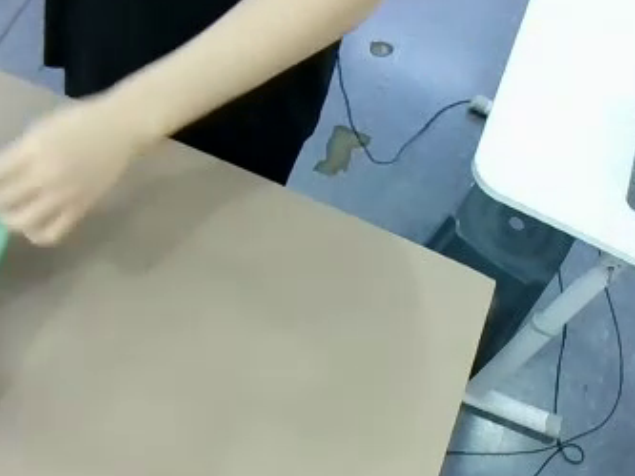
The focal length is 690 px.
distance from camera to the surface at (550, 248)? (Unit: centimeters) 144.3
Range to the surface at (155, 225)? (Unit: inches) 31.1
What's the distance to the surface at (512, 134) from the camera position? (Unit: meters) 0.969
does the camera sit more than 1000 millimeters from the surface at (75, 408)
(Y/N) N
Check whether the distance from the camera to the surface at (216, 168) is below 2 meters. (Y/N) Y
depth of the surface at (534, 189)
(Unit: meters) 0.923
